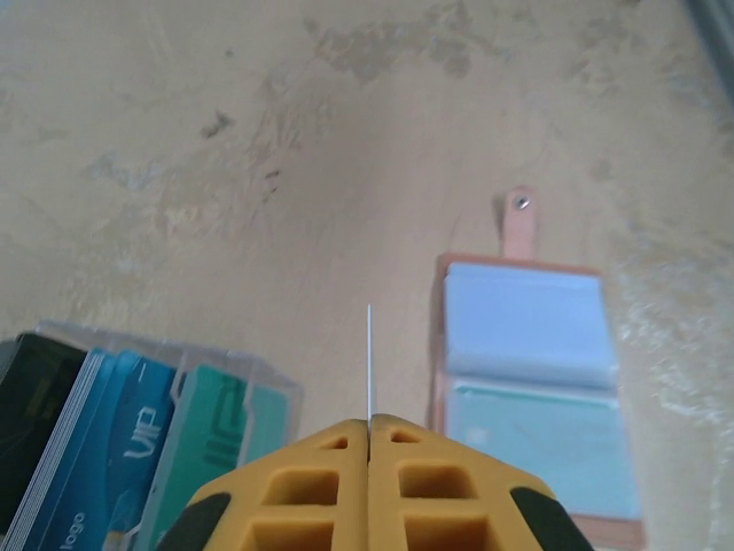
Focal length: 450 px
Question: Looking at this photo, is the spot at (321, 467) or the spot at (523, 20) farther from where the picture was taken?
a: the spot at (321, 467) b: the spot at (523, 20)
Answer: b: the spot at (523, 20)

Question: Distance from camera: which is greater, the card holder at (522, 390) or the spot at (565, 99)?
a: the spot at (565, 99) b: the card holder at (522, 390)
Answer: a: the spot at (565, 99)

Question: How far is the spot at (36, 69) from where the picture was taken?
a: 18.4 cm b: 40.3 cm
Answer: b: 40.3 cm

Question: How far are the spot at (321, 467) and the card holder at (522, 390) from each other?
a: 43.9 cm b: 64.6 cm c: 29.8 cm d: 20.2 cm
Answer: d: 20.2 cm

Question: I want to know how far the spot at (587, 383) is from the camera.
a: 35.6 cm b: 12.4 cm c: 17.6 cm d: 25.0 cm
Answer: d: 25.0 cm

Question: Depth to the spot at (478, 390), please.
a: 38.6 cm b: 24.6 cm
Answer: b: 24.6 cm

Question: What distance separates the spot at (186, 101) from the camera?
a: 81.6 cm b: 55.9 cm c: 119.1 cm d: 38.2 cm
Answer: d: 38.2 cm

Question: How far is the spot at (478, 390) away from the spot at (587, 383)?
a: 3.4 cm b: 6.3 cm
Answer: b: 6.3 cm

